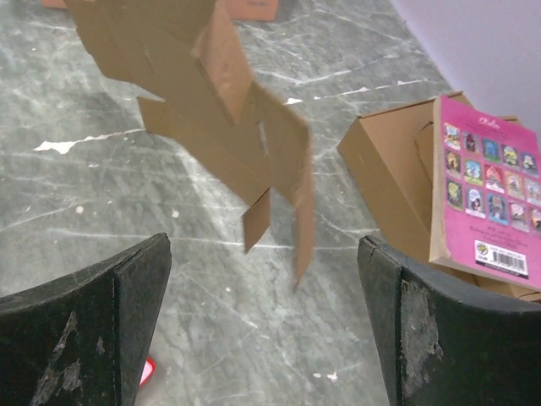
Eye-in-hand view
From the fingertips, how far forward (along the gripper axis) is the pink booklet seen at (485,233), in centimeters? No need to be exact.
Around 9 cm forward.
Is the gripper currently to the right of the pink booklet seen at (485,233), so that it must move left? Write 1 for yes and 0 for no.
0
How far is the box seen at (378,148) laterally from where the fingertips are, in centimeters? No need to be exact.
12 cm to the right or so.
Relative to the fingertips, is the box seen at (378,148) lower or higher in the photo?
In the photo, the box seen at (378,148) appears higher than the fingertips.
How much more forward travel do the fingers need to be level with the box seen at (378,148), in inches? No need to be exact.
The box seen at (378,148): 8 in.
